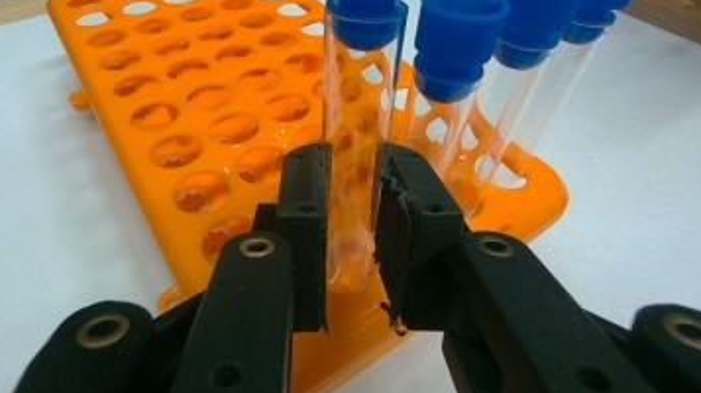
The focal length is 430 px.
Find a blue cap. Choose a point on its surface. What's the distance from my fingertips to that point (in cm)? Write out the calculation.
Where the fingertips would meet: at (346, 195), depth ≈ 11.4 cm
Blue cap: at (464, 12), depth ≈ 7.9 cm
Ahead = object depth - fingertip depth = 7.9 - 11.4 = -3.5 cm
Right of the fingertips ≈ 1.9 cm
Down from the fingertips ≈ -3.6 cm
Distance = √(ahead² + right² + down²) = √((-3.5)² + 1.9² + (-3.6)²) = 5.4 cm
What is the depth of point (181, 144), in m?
0.155
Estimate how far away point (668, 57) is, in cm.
28.4
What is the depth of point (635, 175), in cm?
21.0
